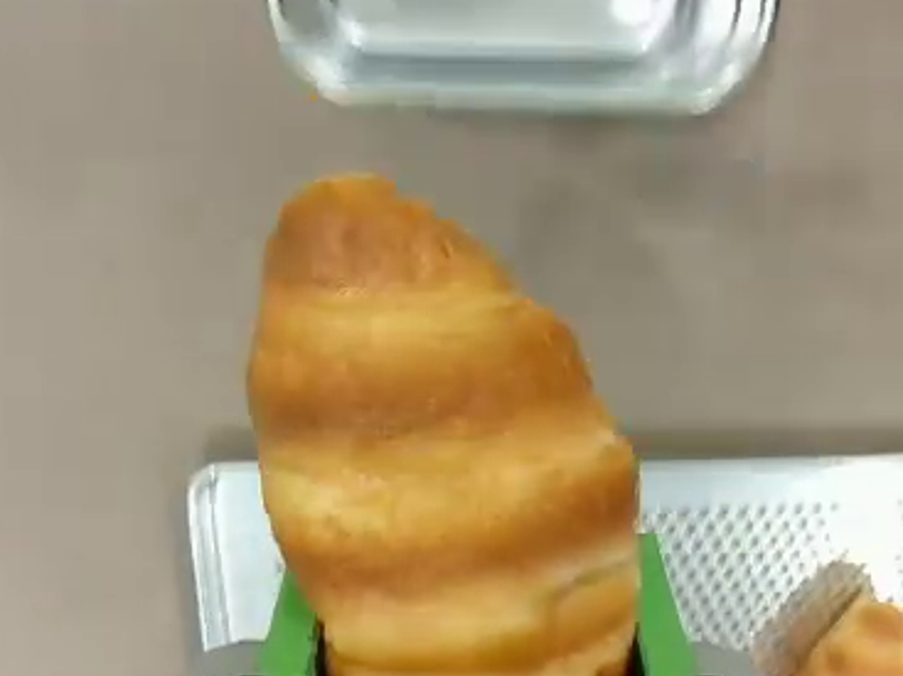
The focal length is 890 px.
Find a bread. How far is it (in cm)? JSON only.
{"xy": [451, 475], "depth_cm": 10.4}
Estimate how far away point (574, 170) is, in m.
0.277
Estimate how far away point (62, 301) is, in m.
0.274
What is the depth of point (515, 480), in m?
0.105
